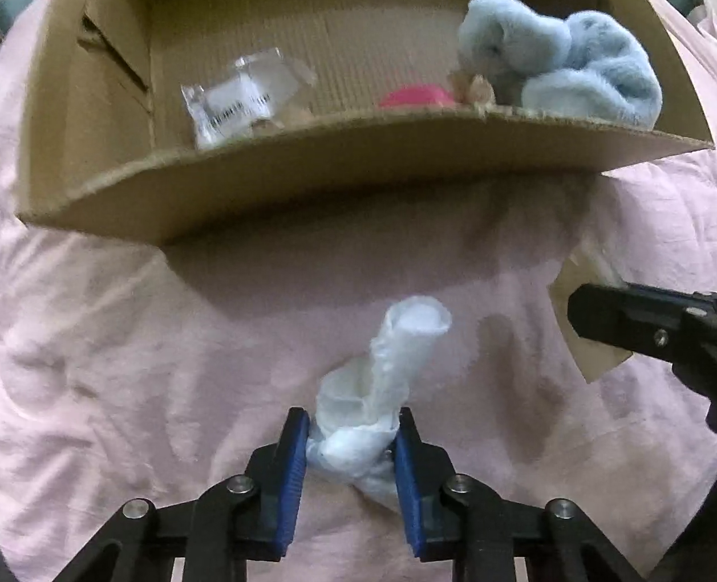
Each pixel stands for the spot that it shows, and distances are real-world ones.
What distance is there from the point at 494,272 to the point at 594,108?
0.287ft

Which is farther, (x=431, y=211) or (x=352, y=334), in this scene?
(x=431, y=211)

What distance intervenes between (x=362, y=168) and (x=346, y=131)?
36 millimetres

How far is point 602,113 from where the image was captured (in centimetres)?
10.0

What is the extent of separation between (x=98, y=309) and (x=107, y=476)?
7.7cm

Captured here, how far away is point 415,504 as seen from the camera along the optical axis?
7.0cm

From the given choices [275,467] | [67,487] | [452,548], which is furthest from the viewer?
[67,487]

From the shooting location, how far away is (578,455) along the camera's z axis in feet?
0.392

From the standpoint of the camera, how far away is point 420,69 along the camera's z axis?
171 millimetres

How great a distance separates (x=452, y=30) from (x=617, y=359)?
0.208 m

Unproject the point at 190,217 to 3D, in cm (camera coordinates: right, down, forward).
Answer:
(-6.2, -2.9, 11.9)

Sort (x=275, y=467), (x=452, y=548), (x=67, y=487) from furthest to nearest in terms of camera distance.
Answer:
(x=67, y=487) > (x=275, y=467) > (x=452, y=548)

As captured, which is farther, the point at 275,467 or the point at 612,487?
the point at 612,487

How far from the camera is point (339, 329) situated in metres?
0.136

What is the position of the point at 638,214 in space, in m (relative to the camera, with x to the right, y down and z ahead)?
(0.171, -0.052, 0.161)

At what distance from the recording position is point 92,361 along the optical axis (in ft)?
0.390

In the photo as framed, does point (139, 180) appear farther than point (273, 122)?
No

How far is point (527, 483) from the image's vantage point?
11.7 cm

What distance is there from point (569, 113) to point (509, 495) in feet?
0.512

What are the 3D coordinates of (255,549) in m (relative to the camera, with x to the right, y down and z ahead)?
(-0.022, 0.055, 0.058)

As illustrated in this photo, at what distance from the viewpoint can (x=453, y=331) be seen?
141mm

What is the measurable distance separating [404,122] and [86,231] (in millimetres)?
101

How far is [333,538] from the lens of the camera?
0.110 meters
